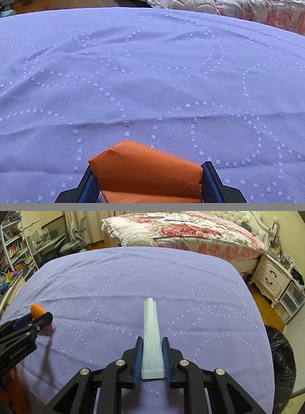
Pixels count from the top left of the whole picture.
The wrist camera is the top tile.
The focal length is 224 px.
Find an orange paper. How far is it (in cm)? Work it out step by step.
Location: (146, 179)
Edges: (97, 180), (202, 171)
Span in the image = sqrt((202 - 97)**2 + (180 - 171)**2) = 105 px
True span ~ 5.3 cm
Distance = focal length * true span / span in the image = 224 * 5.3 / 105 = 11.3 cm
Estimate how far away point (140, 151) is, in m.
0.108
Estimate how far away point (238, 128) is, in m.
0.169
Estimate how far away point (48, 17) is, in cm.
30.7
